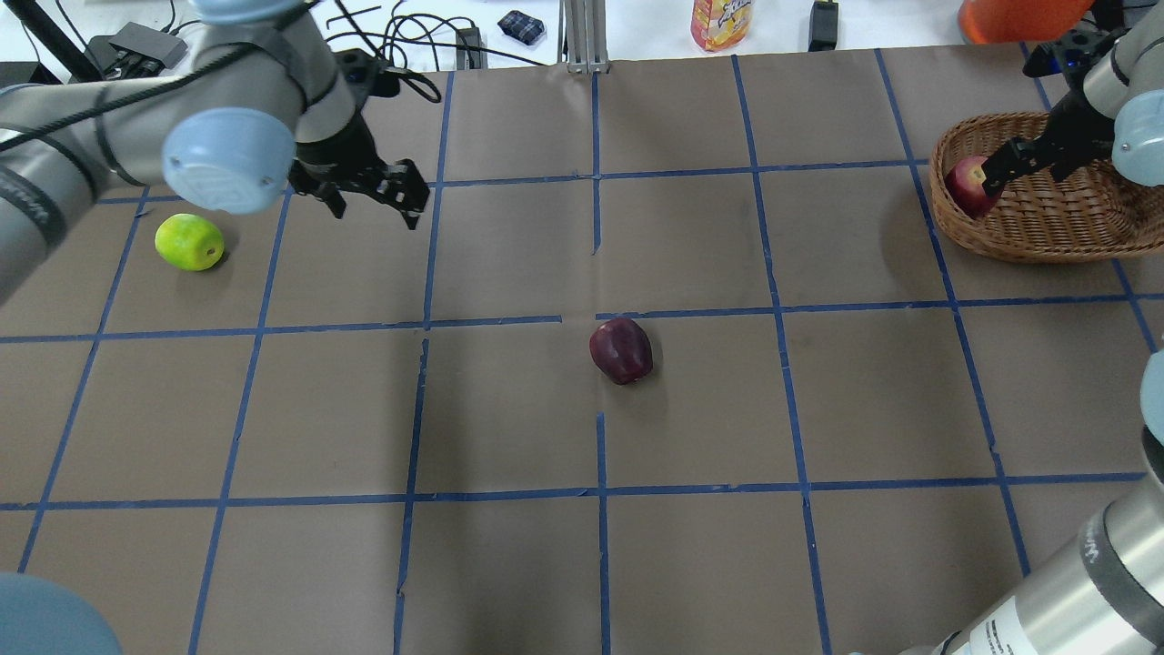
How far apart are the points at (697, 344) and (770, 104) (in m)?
0.442
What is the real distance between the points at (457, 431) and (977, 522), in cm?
64.0
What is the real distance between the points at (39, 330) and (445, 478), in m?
0.661
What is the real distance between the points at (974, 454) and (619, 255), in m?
0.519
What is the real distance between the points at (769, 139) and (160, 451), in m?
0.976
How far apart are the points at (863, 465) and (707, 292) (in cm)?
30.0
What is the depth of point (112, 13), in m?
1.320
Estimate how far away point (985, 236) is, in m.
0.833
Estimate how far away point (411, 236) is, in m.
0.952
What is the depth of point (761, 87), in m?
1.038
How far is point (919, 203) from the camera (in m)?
0.933
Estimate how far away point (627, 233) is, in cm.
94.0
